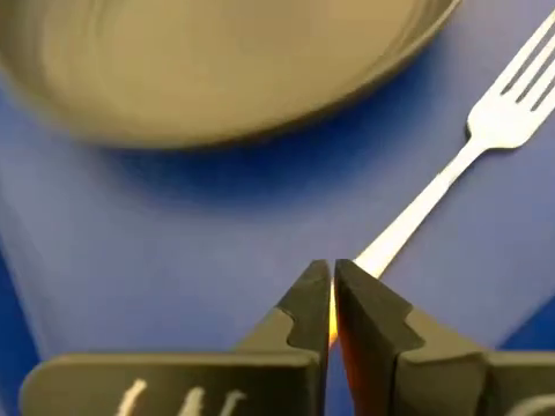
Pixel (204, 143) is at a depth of 15.2 cm.
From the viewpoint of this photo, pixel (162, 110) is 19.5 cm away.
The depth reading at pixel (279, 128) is 15.1 cm.
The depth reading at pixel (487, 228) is 14.5 cm.
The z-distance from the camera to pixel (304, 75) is 18.7 cm.
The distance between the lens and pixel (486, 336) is 12.9 cm.
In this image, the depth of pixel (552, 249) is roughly 13.7 cm.
